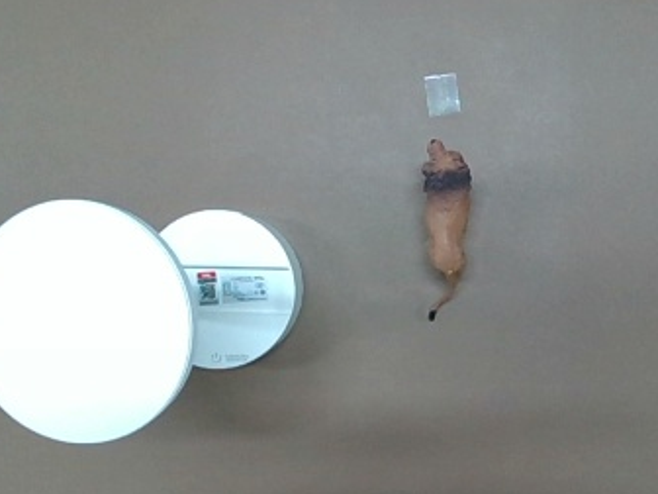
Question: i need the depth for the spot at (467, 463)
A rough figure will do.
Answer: roughly 57 cm

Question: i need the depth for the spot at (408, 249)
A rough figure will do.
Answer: roughly 58 cm

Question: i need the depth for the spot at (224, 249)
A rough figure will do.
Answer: roughly 57 cm

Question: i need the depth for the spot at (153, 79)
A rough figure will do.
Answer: roughly 60 cm

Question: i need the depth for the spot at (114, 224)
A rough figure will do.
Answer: roughly 36 cm

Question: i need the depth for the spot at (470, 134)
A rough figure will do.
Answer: roughly 57 cm

